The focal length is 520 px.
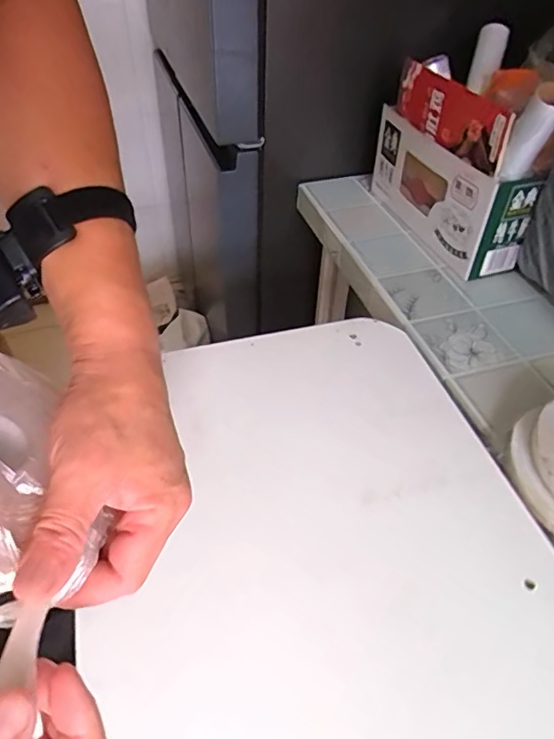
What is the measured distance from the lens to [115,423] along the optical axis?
0.866 feet

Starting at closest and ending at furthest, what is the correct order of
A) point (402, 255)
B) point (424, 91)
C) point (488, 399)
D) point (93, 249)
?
point (93, 249)
point (488, 399)
point (424, 91)
point (402, 255)

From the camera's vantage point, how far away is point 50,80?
29.5cm

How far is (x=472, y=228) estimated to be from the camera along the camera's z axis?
670 millimetres

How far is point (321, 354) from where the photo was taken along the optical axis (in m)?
0.61

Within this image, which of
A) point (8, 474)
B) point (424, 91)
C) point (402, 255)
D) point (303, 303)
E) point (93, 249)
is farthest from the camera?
point (303, 303)

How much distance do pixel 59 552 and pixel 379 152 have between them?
758mm

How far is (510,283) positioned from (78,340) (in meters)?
0.61

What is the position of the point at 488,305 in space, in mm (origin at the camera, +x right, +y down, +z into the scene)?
(285, -87, 710)

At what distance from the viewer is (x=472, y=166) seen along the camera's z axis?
63.6 centimetres

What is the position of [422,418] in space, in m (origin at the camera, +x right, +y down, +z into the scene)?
(0.150, 0.051, 0.544)

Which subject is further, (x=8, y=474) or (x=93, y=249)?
(x=93, y=249)

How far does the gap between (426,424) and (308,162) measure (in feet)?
2.24

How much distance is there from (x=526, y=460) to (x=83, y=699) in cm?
42.2

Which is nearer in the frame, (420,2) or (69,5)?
(69,5)

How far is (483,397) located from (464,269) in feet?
0.71

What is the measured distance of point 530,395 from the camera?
0.56 meters

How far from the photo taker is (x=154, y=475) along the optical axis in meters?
0.28

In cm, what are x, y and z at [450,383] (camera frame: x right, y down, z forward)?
(19.3, 1.6, 58.6)

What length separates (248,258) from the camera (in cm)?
97.9

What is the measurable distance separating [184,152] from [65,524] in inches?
42.76

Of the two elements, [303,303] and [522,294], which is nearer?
[522,294]

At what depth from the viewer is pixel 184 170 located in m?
1.19
